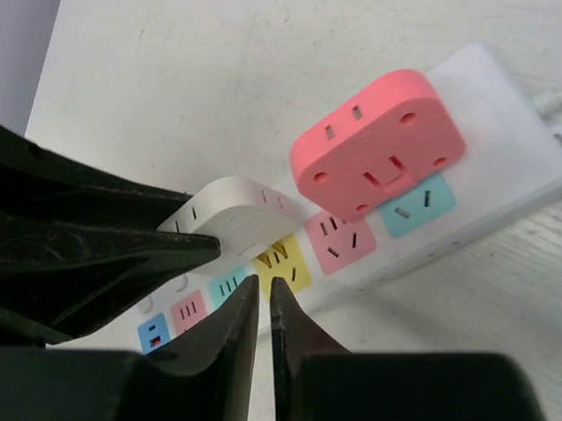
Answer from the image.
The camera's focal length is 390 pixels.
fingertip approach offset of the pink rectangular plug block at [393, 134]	4.6 cm
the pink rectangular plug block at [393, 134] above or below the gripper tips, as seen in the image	Above
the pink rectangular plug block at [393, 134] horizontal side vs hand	Right
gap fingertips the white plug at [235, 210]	4.3 cm
